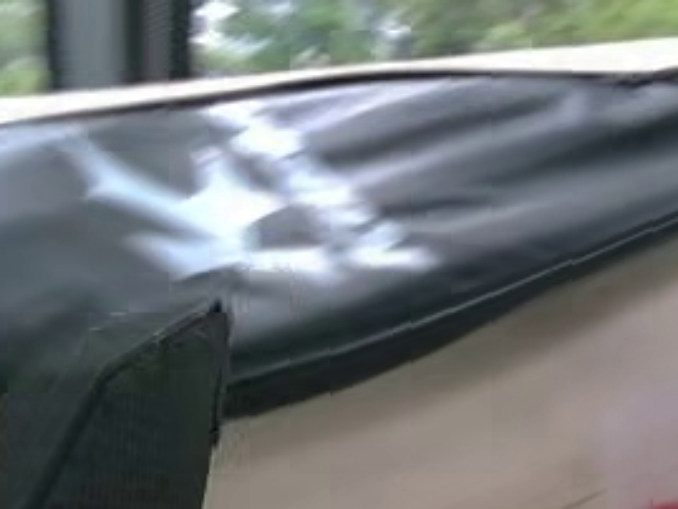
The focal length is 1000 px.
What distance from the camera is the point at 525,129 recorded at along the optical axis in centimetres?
49.2

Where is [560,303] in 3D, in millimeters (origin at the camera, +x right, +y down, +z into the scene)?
(94, 21, 417)

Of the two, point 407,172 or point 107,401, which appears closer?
point 107,401

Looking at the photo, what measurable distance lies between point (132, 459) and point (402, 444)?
0.266 meters

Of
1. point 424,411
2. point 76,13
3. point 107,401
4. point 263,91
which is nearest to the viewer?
point 107,401

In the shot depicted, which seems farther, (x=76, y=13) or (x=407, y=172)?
(x=76, y=13)

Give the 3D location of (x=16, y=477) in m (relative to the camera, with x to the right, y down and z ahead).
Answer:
(-0.020, 0.014, 0.068)

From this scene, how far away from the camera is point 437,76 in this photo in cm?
53.8

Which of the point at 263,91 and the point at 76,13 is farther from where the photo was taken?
the point at 76,13

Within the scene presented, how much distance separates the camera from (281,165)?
1.420ft

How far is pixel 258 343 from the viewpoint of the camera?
34.2 centimetres

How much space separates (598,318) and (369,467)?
0.137 metres

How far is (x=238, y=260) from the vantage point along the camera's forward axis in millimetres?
371

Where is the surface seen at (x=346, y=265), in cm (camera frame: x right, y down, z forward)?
(0.4, 0.5, 38.0)

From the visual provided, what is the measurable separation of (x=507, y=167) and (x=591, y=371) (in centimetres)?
12.0

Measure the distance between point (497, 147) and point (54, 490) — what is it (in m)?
0.424

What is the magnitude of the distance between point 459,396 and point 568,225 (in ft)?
0.365

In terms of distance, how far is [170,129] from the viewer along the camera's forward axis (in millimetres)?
448

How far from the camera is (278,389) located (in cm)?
34.7

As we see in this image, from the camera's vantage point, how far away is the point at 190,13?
77.5cm

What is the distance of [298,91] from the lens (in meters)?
0.497

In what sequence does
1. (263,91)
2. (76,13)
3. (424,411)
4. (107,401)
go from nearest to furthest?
1. (107,401)
2. (424,411)
3. (263,91)
4. (76,13)
